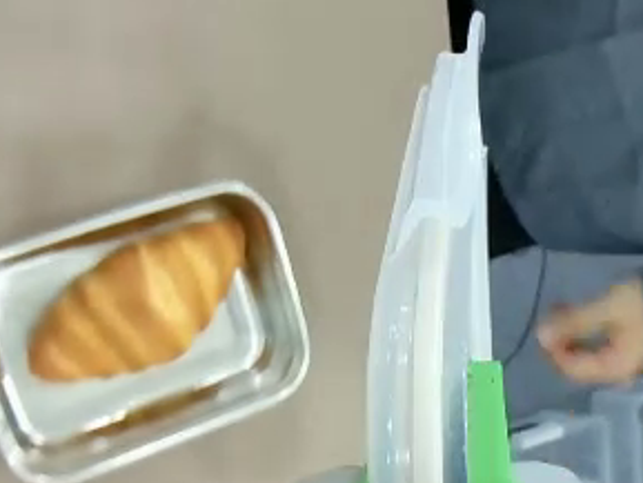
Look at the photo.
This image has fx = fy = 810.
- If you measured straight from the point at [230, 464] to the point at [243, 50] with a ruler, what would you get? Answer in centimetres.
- 25.9 centimetres
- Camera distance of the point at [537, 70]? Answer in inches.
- 21.7 inches
